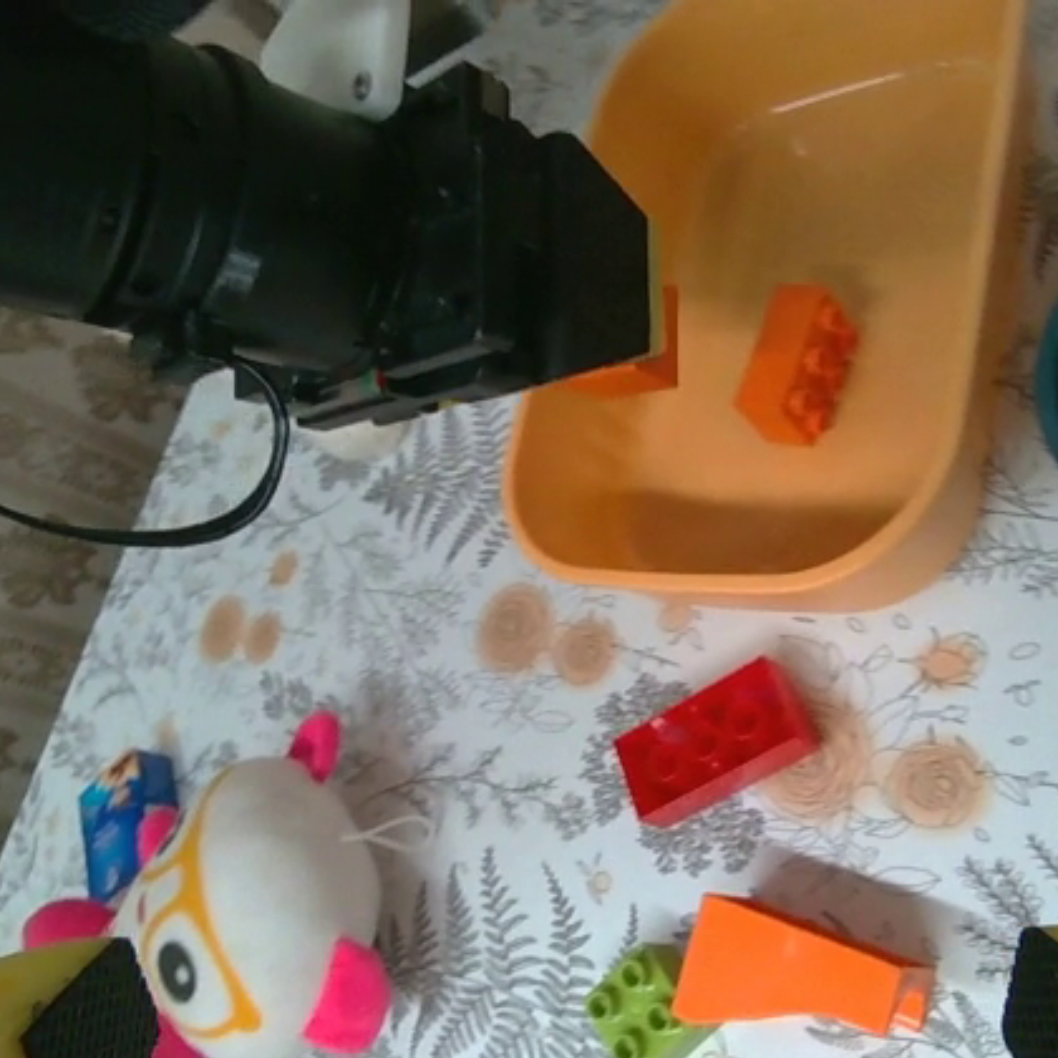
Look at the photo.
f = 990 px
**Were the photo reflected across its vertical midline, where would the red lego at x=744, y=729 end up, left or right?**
left

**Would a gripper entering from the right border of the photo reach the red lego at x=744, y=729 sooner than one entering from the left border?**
yes

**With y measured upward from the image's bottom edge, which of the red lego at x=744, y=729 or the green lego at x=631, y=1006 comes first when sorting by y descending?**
the red lego

